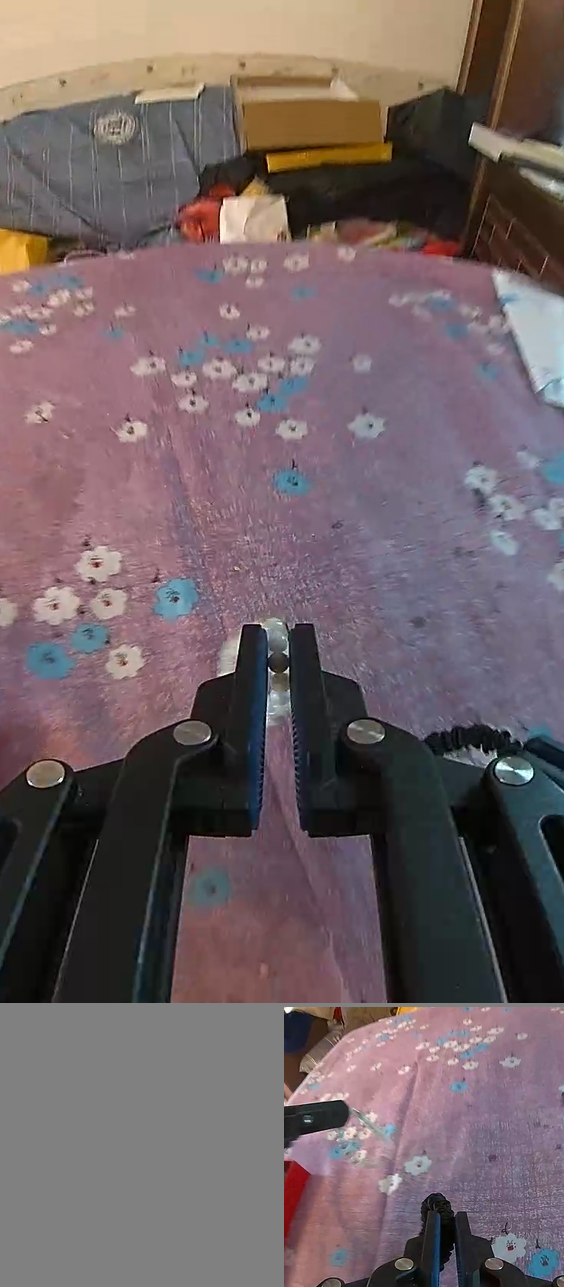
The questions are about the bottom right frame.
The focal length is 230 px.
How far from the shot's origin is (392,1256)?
0.19 m

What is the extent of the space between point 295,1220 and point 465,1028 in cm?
40.4

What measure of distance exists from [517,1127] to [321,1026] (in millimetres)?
2030

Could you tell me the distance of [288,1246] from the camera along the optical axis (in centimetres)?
23.8

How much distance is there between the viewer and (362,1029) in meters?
0.61

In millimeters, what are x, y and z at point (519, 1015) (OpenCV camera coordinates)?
(165, -236, 342)

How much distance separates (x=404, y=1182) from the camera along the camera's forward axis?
227 millimetres

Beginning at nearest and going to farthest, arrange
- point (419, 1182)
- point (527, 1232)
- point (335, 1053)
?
1. point (527, 1232)
2. point (419, 1182)
3. point (335, 1053)

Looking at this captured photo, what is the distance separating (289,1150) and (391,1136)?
22.2 centimetres

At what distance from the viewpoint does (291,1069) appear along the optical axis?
1562 mm

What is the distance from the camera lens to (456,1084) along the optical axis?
0.941 ft

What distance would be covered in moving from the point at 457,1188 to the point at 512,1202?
0.164ft

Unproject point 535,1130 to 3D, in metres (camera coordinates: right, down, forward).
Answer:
(0.105, -0.016, 0.203)

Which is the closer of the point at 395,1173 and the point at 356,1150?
the point at 395,1173

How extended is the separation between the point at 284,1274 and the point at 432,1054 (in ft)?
1.26

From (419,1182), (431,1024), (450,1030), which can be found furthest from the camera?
(431,1024)

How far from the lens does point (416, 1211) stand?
0.20 metres

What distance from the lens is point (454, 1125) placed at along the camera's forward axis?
0.806 ft

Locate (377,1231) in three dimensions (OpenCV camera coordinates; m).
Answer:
(-0.044, 0.079, 0.206)

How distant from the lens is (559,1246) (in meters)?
0.14

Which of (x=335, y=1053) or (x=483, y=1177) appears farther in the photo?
(x=335, y=1053)

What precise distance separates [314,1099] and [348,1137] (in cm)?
20.4

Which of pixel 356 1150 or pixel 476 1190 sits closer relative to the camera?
pixel 476 1190
